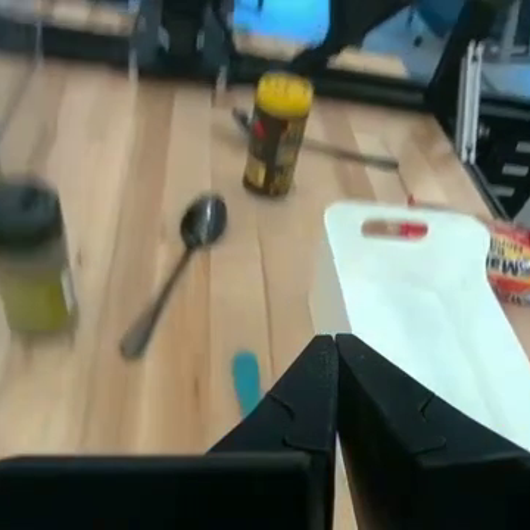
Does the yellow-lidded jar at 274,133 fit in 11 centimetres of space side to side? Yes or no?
Yes.

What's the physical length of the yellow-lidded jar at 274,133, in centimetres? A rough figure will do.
11 centimetres.

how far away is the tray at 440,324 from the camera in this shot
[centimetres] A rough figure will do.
41 centimetres.

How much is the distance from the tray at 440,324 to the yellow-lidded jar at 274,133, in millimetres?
221 millimetres.

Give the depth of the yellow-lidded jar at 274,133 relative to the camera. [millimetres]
425 millimetres.

